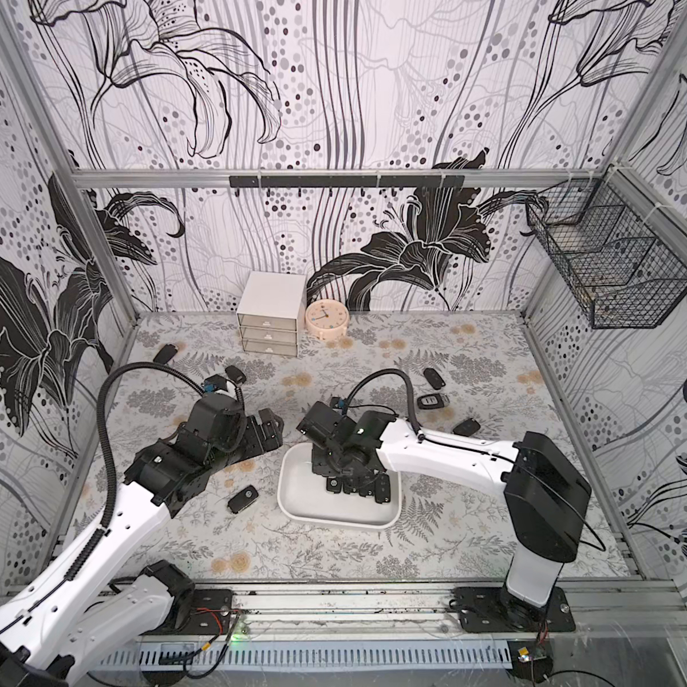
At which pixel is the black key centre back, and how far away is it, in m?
(233, 372), 1.093 m
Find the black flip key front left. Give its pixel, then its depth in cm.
(241, 500), 88.2 cm
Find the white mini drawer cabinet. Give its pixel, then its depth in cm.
(270, 312), 104.1 cm
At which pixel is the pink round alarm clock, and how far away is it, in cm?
(326, 320), 118.7 cm
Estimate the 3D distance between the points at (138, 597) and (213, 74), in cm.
90.0
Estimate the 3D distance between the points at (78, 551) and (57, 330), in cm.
62.2
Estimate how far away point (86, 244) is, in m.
1.036
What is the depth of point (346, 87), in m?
0.817
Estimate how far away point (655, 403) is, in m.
0.829
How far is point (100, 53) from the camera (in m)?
0.763
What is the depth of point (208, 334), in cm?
119.1
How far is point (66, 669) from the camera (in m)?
0.454
